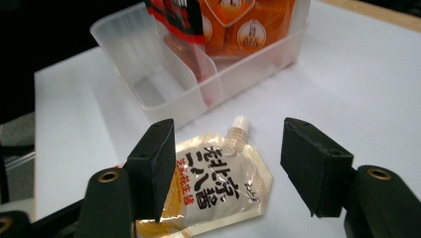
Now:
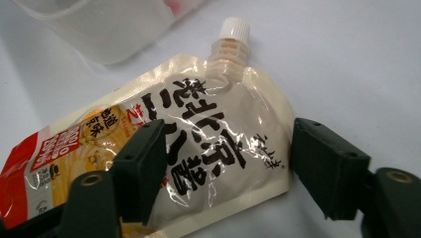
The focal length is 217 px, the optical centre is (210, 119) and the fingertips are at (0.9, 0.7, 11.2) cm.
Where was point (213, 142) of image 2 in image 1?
[223, 182]
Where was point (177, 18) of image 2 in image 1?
[209, 108]
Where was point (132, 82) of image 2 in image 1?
[179, 144]
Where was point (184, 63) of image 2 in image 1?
[210, 137]
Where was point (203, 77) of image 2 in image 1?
[220, 147]
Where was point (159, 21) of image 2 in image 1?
[198, 109]
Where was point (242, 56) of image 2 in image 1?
[244, 138]
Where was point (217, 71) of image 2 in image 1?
[229, 145]
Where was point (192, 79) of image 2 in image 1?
[214, 147]
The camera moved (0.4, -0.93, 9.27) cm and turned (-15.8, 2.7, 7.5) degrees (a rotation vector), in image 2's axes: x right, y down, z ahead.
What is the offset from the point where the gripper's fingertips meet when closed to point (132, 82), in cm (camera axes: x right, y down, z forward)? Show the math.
Match in image 1: (179, 144)
Lens distortion: small
Corrected for the turn = (179, 144) rotated by (15.8, -2.7, -7.5) degrees = (168, 88)
Shift in x = 168 - 132 = 36 px
Pixels from centre = 168 - 210 = -42 px
Depth = (focal length * move right - pixels from centre * move ahead) / shift = (217 * 0.4 - (-42) * 9.27) / 36 = (86.8 - (-389.34)) / 36 = 476.14 / 36 = 13.2 cm
Right of the camera = (x - centre x) * depth / focal length = (132 - 210) * 13.2 / 217 = -4.7 cm
Down from the camera = (y - centre y) * depth / focal length = (82 - 119) * 13.2 / 217 = -2.3 cm
From the fingertips = (right, down, depth) - fingertips = (-4.7, -2.3, 13.2) - (0.9, 0.7, 11.2) = (-5.6, -3.0, 2.0) cm
Is that point where the fingertips would close? no
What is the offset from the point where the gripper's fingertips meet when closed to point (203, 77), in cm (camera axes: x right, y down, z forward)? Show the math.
Match in image 1: (220, 147)
Lens distortion: small
Corrected for the turn = (220, 147) rotated by (15.8, -2.7, -7.5) degrees = (209, 86)
Shift in y = 86 - 77 = 9 px, too small to triangulate
Depth by eye ≈ 11.9 cm
Right of the camera = (x - centre x) * depth / focal length = (203 - 210) * 11.9 / 217 = -0.4 cm
Down from the camera = (y - centre y) * depth / focal length = (77 - 119) * 11.9 / 217 = -2.3 cm
From the fingertips = (right, down, depth) - fingertips = (-0.4, -2.3, 11.9) - (0.9, 0.7, 11.2) = (-1.3, -3.0, 0.7) cm
Is that point where the fingertips would close? no
